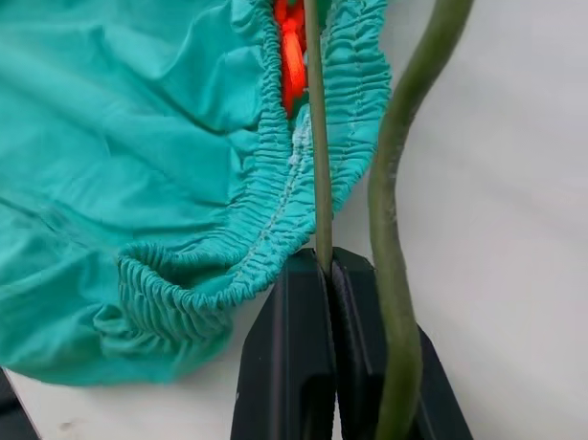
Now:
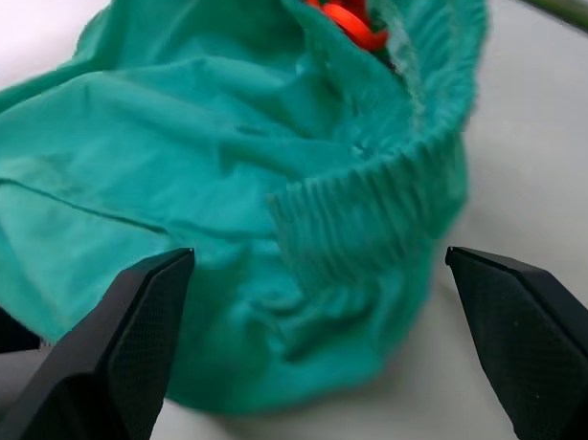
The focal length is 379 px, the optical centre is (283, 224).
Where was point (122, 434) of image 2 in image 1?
on the gripper
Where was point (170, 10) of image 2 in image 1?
out of view
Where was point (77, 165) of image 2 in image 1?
out of view
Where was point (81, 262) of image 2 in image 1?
out of view
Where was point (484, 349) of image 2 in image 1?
on the gripper
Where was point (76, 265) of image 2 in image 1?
out of view
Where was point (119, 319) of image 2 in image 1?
on the gripper
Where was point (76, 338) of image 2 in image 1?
on the gripper
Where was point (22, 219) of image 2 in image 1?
out of view
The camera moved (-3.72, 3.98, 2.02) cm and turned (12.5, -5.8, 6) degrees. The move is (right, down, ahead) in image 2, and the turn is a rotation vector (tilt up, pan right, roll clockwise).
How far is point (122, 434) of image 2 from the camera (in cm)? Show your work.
Match in image 1: it moves with the camera, so can't triangulate
Depth ≈ 6.2 cm
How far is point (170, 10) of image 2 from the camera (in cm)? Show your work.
Match in image 1: out of view, so can't triangulate
Depth ≈ 18.1 cm
